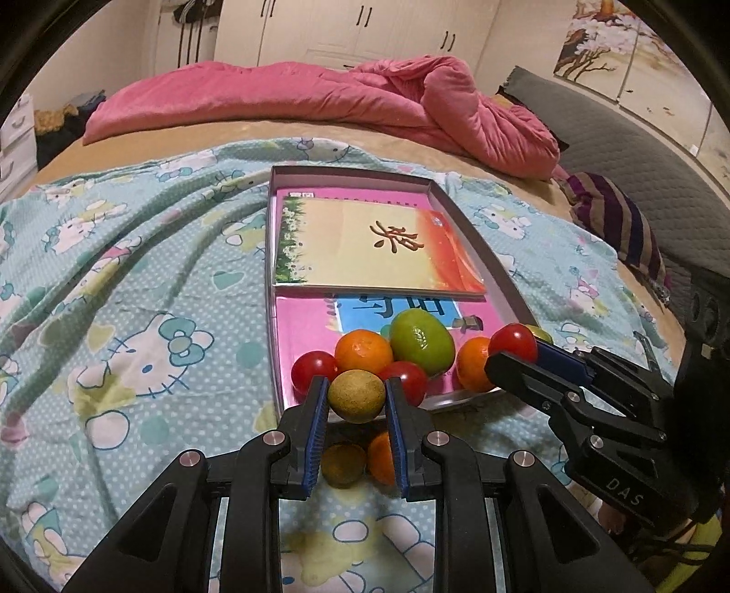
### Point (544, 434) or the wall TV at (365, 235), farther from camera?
Can't see any wall TV

### Check whether the camera can see a kiwi.
Yes

### Does point (173, 452) appear deeper in the image than point (475, 174)?
No

### Please determine how far apart point (182, 108) and point (529, 168) are. Answer in metres. No need to be exact.
0.90 m

